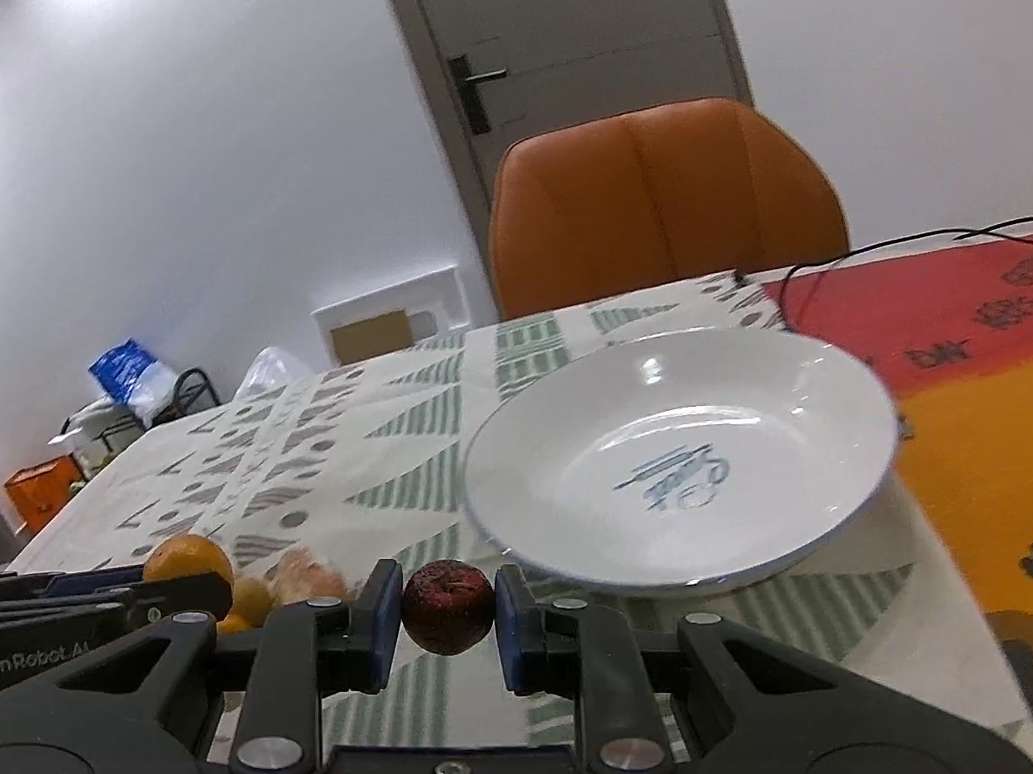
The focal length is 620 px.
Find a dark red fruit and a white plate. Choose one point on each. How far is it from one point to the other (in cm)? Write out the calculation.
Dark red fruit: pixel (446, 596), depth ≈ 12.1 cm
White plate: pixel (690, 461), depth ≈ 29.3 cm
Gap in the image plane ≈ 12.1 cm
Depth gap = 29.3 − 12.1 = 17.2 cm
Distance = √(gap in the image plane² + depth gap²) = √(12.1² + 17.2²) = 21.0 cm
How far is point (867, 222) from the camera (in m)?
1.03
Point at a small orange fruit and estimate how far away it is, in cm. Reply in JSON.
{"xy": [184, 555], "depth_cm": 20.9}
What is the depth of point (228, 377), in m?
1.97
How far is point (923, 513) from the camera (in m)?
0.19
